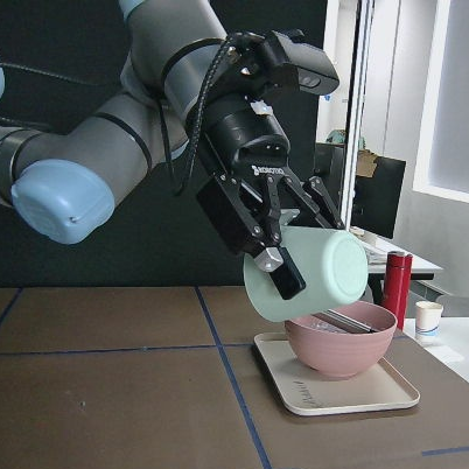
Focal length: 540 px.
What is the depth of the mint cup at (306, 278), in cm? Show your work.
Real size ≈ 7.9 cm
Edge pixels: (294, 226), (315, 311)
Size in pixels = √((315 − 294)² + (311 − 226)²) = 88 px
Distance = focal length × real size / size in pixels = 540 × 7.9 / 88 = 48.5 cm
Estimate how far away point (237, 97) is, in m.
0.477
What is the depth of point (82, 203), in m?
0.476
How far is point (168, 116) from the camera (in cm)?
55.9
